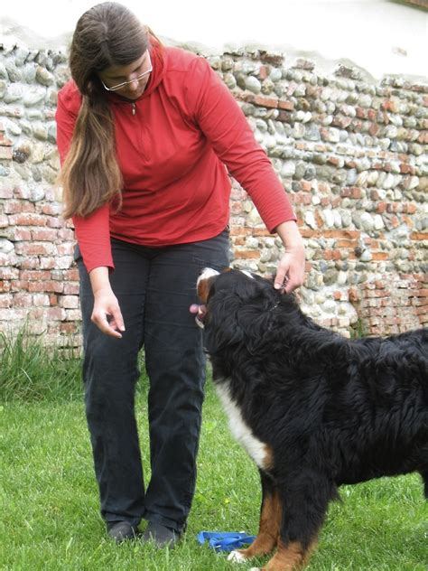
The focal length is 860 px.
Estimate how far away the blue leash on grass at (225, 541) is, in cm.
371.1
